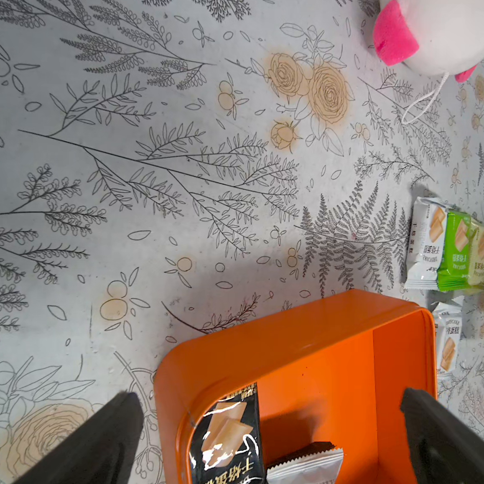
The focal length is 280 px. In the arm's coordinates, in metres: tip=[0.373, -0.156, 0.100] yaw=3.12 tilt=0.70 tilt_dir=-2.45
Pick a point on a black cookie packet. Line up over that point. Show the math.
Black cookie packet: at (225, 454)
Where the gripper would land: (187, 328)
Error right in the image ~ 0.010 m
Error up in the image ~ -0.057 m
Image right, in the arm's axes = (cos(yaw), sin(yaw)) = (cos(3.12), sin(3.12)) = (-1.000, 0.022)
Image up, in the arm's axes = (-sin(yaw), cos(yaw)) = (-0.022, -1.000)
Move = error right * image right + error up * image up = 0.010 * (-1.000, 0.022) + (-0.057) * (-0.022, -1.000) = (-0.009, 0.057) m
Goal = tip + move = (0.373, -0.156) + (-0.009, 0.057) = (0.364, -0.099) m
Distance to move = sqrt((-0.009)**2 + 0.057**2) = 0.058 m
Already lined up (within 0.02 m)? 0.058 >= 0.02, so no
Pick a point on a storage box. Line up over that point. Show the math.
Storage box: at (357, 359)
Where the gripper would land: (187, 328)
Error right in the image ~ 0.145 m
Error up in the image ~ -0.048 m
Image right, in the arm's axes = (cos(yaw), sin(yaw)) = (cos(3.12), sin(3.12)) = (-1.000, 0.022)
Image up, in the arm's axes = (-sin(yaw), cos(yaw)) = (-0.022, -1.000)
Move = error right * image right + error up * image up = 0.145 * (-1.000, 0.022) + (-0.048) * (-0.022, -1.000) = (-0.144, 0.051) m
Goal = tip + move = (0.373, -0.156) + (-0.144, 0.051) = (0.229, -0.105) m
Distance to move = sqrt((-0.144)**2 + 0.051**2) = 0.153 m
Already lined up (within 0.02 m)? 0.153 >= 0.02, so no
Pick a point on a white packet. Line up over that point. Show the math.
White packet: at (429, 214)
Where the gripper would land: (187, 328)
Error right in the image ~ 0.223 m
Error up in the image ~ 0.070 m
Image right, in the arm's axes = (cos(yaw), sin(yaw)) = (cos(3.12), sin(3.12)) = (-1.000, 0.022)
Image up, in the arm's axes = (-sin(yaw), cos(yaw)) = (-0.022, -1.000)
Move = error right * image right + error up * image up = 0.223 * (-1.000, 0.022) + 0.070 * (-0.022, -1.000) = (-0.225, -0.065) m
Goal = tip + move = (0.373, -0.156) + (-0.225, -0.065) = (0.148, -0.221) m
Distance to move = sqrt((-0.225)**2 + (-0.065)**2) = 0.234 m
Already lined up (within 0.02 m)? 0.234 >= 0.02, so no
